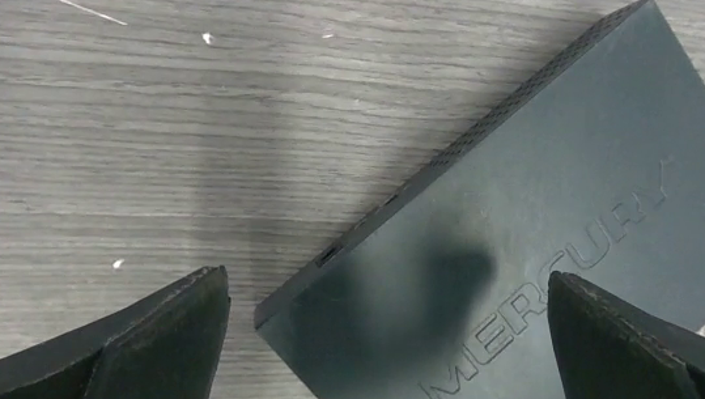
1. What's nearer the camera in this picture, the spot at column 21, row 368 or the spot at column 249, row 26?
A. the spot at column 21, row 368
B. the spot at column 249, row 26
A
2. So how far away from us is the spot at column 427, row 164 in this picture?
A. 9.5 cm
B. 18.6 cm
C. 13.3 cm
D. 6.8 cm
B
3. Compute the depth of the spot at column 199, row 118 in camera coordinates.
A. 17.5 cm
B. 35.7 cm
A
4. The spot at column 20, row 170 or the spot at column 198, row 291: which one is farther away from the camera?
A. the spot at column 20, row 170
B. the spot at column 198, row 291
A
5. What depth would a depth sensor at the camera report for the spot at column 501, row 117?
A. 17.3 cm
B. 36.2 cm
A
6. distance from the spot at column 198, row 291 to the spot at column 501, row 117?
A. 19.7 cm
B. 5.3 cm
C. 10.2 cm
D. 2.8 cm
C
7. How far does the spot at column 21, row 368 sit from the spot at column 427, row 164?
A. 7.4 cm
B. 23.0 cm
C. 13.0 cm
C
